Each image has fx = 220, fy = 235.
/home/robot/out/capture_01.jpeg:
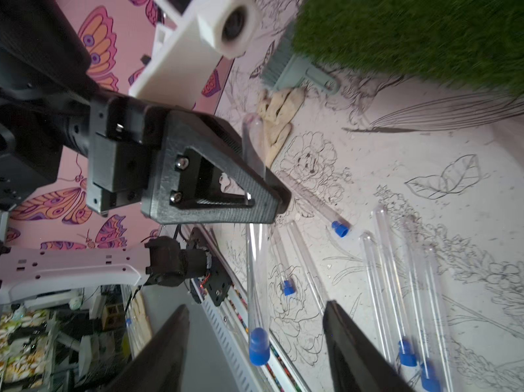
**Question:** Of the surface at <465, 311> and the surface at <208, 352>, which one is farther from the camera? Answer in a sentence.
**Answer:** The surface at <208, 352> is the farther one.

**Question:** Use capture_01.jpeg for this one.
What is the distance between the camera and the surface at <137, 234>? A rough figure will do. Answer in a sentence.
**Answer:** I'd say 0.76 m.

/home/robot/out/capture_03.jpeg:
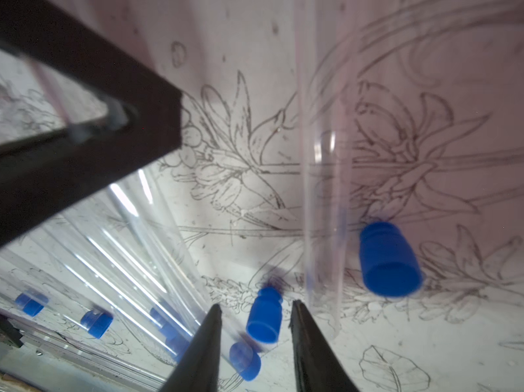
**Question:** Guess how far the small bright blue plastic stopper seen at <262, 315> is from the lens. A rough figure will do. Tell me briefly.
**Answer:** Somewhere near 0.10 m.

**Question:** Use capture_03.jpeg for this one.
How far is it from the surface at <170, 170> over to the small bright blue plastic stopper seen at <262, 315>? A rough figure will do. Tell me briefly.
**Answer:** Estimated: 0.07 m.

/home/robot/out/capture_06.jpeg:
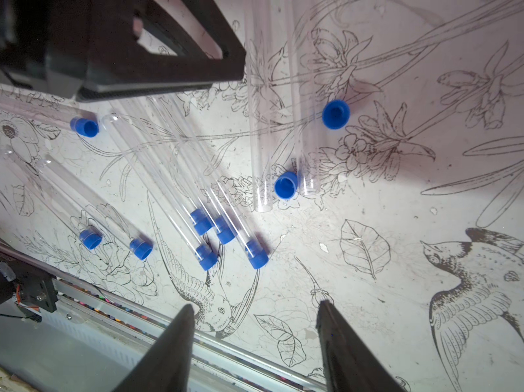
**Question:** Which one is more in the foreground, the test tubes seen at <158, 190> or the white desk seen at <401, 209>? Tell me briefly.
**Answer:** Closer: the white desk

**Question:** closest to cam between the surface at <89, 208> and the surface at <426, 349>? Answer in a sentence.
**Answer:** The surface at <426, 349> is closest.

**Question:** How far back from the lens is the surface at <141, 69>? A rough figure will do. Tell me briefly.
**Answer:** Roughly 0.08 m.

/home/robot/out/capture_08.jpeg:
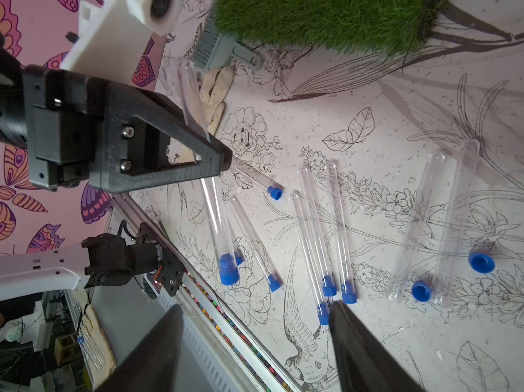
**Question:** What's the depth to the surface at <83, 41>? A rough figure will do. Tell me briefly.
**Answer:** Roughly 0.13 m.

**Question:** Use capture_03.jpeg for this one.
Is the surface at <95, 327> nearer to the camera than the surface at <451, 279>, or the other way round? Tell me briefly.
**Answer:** Looks like the surface at <451, 279>.

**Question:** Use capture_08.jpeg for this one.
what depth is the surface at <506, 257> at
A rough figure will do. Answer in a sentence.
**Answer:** The depth is 0.20 m.

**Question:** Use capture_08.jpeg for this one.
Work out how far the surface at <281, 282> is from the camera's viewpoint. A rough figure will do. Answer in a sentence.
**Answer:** It's roughly 0.33 m from the lens.

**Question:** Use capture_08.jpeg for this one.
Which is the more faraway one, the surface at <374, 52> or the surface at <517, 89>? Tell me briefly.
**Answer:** Probably the surface at <374, 52>.

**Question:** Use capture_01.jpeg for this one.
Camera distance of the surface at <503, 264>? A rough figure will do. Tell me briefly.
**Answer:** Estimated at 0.21 m.

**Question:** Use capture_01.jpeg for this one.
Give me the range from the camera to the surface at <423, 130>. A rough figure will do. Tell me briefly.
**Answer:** Roughly 0.27 m.

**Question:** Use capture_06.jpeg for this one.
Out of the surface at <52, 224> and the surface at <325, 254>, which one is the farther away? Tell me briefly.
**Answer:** Looks like the surface at <52, 224>.

